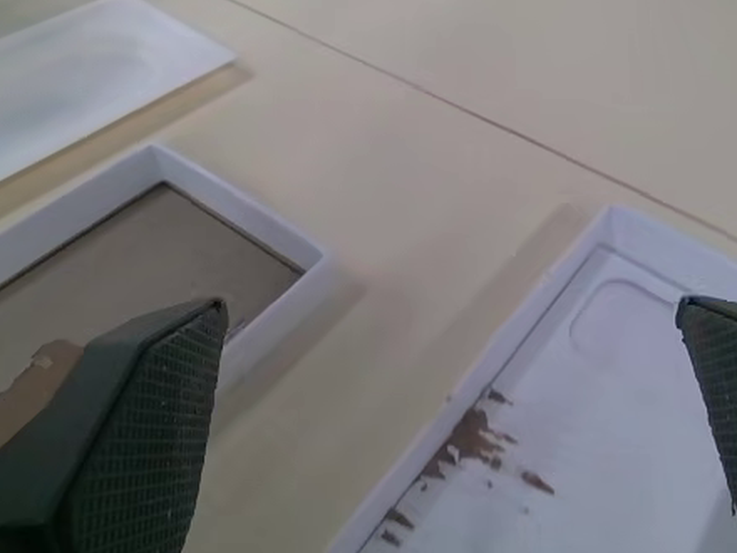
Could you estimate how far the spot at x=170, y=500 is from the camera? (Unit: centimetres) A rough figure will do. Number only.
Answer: 8
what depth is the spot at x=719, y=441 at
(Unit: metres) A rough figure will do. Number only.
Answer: 0.09
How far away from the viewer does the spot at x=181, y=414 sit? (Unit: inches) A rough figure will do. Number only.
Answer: 3
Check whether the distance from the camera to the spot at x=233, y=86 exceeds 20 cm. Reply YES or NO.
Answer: YES.
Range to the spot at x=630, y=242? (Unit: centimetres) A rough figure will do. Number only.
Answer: 25
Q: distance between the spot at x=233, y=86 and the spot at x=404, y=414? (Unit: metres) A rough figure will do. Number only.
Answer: 0.18
